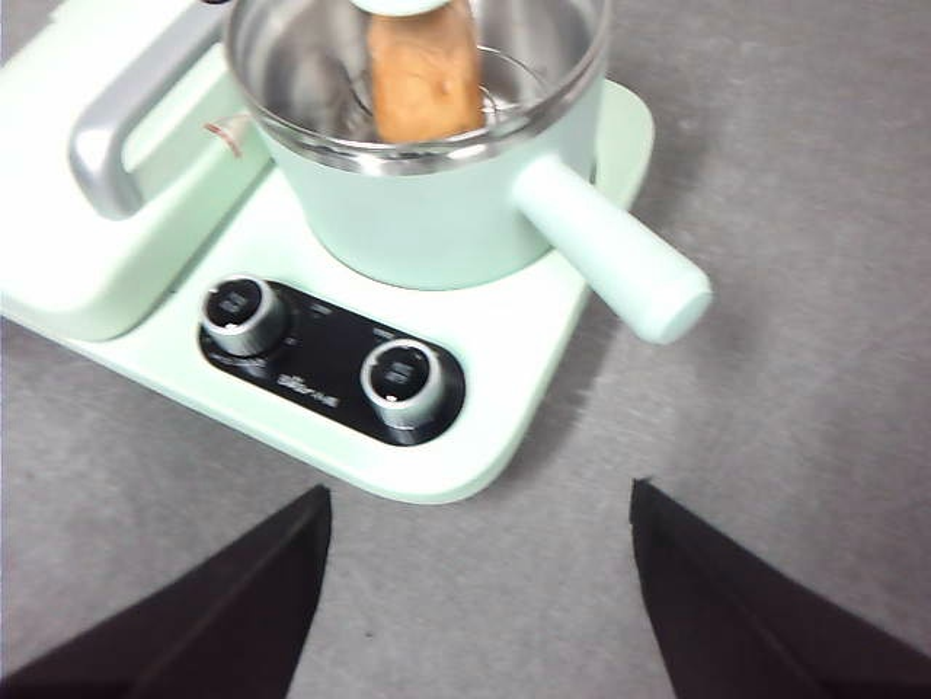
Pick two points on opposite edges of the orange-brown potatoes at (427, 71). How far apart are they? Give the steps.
True span ≈ 4.5 cm
Edge pixels: (372, 76), (479, 67)
Apparent span = √((479 - 372)² + (76 - 67)²) = 107 px
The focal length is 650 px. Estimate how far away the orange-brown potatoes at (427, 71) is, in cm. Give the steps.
Depth = focal length · true span / apparent span = 650 · 4.5 / 107 = 27.3 cm
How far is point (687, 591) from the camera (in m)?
0.09
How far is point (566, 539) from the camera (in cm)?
30.8
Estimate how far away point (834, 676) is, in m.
0.07
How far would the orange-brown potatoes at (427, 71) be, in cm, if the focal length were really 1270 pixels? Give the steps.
Depth = focal length · true span / apparent span = 1270 · 4.5 / 107 = 53.4 cm
